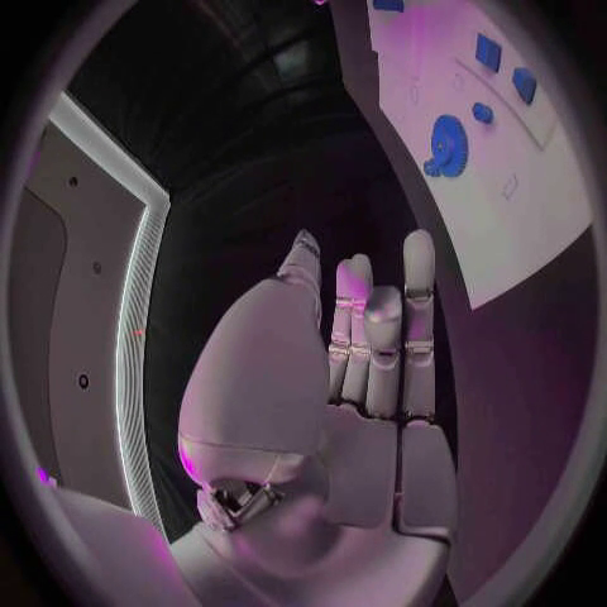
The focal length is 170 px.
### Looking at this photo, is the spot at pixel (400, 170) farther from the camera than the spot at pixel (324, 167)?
No.

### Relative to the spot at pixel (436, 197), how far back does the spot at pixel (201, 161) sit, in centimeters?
87.0 cm.

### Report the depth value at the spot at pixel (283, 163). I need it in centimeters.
75.9 cm.

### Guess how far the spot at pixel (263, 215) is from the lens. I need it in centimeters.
73.5 cm.

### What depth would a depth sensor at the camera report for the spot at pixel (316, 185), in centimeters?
65.9 cm.

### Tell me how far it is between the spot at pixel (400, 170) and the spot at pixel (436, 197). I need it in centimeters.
12.9 cm.

